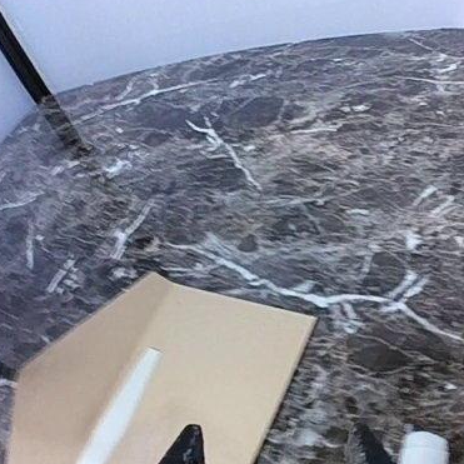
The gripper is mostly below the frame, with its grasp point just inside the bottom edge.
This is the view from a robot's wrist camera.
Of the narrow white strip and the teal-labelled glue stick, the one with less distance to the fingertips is the teal-labelled glue stick.
